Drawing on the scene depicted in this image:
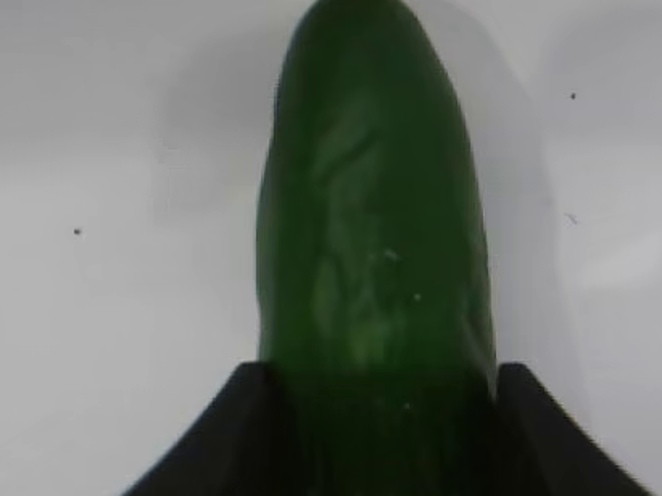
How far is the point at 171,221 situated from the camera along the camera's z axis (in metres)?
0.156

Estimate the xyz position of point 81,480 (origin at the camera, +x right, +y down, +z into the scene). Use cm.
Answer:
(-4.9, 4.6, 16.0)

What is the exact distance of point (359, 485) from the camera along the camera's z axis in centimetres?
10.4

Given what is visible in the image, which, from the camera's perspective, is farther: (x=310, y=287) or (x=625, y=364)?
(x=625, y=364)

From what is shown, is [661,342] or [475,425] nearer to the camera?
[475,425]

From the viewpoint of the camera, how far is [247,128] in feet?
0.508

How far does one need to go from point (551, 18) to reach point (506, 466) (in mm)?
96

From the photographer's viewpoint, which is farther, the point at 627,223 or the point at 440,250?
the point at 627,223

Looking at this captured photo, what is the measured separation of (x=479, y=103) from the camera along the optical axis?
15.7 cm

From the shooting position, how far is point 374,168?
10.7 cm

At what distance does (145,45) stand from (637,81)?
0.099 meters

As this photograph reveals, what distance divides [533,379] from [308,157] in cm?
4.4

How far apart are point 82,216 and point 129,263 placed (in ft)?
0.040

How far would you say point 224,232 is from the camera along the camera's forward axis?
0.158m

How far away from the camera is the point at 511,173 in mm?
160

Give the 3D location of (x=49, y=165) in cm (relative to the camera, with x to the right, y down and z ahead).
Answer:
(-5.2, -1.5, 15.1)

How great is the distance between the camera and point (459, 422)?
106 mm

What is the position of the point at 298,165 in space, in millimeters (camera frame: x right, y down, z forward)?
(-4, -12, 112)

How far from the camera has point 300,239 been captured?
11.0 centimetres

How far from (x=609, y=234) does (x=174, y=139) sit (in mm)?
92

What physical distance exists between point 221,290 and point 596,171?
0.268 feet
